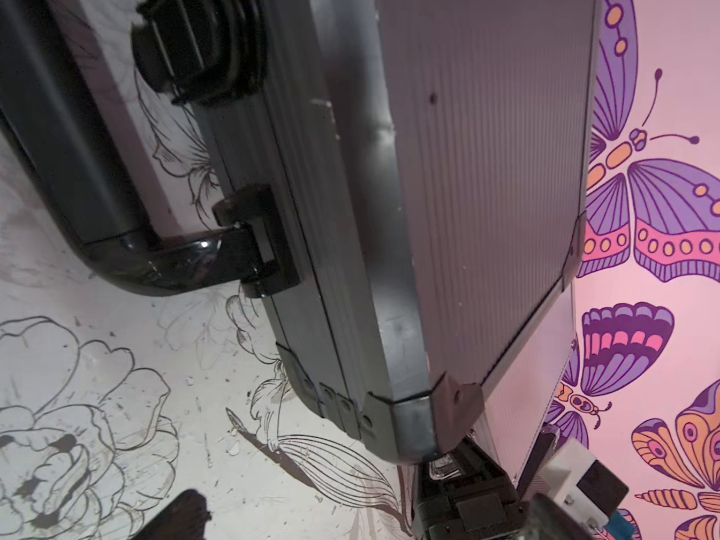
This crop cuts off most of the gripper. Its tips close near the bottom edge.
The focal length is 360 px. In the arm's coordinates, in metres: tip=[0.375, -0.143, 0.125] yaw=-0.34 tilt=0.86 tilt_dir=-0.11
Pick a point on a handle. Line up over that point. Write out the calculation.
Handle: at (4, 35)
Spot straight below the gripper: (184, 375)
Gap right in the image ≈ -0.037 m
Gap up in the image ≈ 0.114 m
Image right, in the arm's axes = (cos(yaw), sin(yaw)) = (cos(-0.34), sin(-0.34)) = (0.943, -0.333)
Image up, in the arm's axes = (-sin(yaw), cos(yaw)) = (0.333, 0.943)
Move = gap right * image right + gap up * image up = -0.037 * (0.943, -0.333) + 0.114 * (0.333, 0.943) = (0.003, 0.120) m
Goal = tip + move = (0.375, -0.143) + (0.003, 0.120) = (0.378, -0.023) m
Distance to move = sqrt(0.003^2 + 0.120^2) = 0.120 m
Lined up before the move (within 0.02 m)? 0.120 >= 0.02, so no
